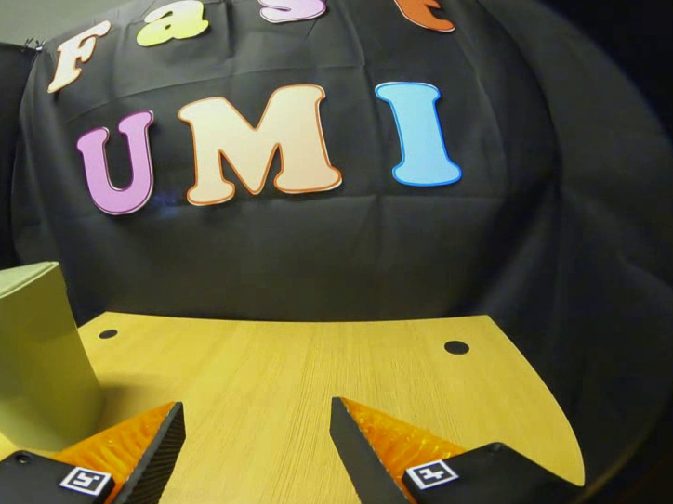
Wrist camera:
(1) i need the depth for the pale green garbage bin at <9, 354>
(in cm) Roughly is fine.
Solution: Roughly 15 centimetres
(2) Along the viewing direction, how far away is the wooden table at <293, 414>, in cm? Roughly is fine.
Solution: Roughly 39 centimetres
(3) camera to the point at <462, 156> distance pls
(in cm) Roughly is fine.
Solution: Roughly 67 centimetres
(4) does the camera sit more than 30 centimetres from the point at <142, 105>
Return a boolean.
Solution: True
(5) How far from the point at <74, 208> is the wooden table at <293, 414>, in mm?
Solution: Roughly 921 millimetres
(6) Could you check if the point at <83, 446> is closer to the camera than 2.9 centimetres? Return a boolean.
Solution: False
